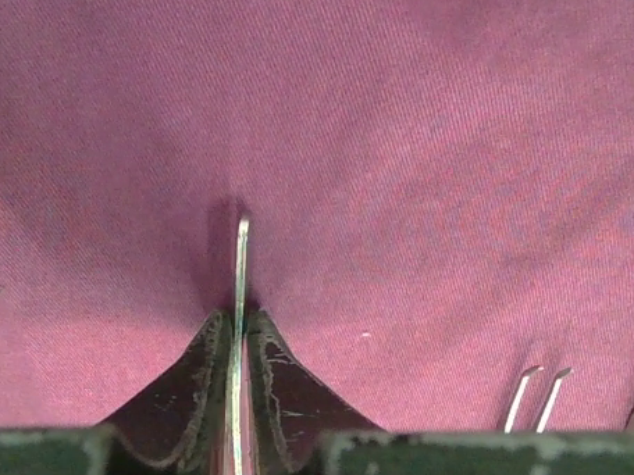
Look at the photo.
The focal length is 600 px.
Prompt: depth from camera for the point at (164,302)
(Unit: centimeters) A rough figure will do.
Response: 14 centimeters.

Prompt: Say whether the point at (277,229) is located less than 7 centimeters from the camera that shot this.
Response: No.

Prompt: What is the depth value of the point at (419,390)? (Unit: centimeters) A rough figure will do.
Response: 16 centimeters.

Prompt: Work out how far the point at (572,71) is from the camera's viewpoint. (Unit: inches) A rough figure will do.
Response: 5 inches.

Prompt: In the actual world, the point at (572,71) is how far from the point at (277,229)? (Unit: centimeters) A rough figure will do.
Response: 7 centimeters.

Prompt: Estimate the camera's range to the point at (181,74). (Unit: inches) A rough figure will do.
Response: 5 inches.

